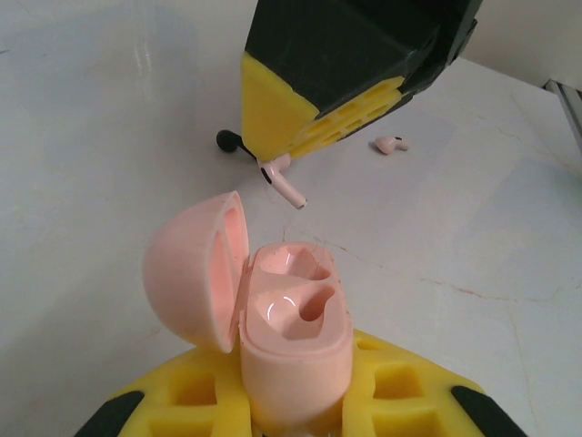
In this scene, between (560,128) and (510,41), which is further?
(510,41)

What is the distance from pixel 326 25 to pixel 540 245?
0.758 feet

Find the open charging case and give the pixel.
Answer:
(293, 337)

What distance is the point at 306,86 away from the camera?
11.7 centimetres

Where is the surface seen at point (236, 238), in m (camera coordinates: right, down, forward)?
(-0.013, 0.005, 0.086)

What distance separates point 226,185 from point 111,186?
64 mm

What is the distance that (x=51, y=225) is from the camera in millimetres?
173

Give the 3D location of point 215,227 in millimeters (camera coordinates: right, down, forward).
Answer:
(-14, 2, 67)

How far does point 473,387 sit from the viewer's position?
0.061m

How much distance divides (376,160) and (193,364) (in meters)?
0.233

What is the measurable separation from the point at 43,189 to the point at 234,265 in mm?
160

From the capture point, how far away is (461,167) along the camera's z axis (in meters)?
0.299

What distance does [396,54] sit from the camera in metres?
0.106

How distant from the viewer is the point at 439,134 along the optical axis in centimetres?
33.1

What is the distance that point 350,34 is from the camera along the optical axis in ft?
0.359

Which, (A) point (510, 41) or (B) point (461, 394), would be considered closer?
(B) point (461, 394)

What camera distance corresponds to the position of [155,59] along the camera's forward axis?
0.305 meters

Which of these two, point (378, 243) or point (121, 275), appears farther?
point (378, 243)
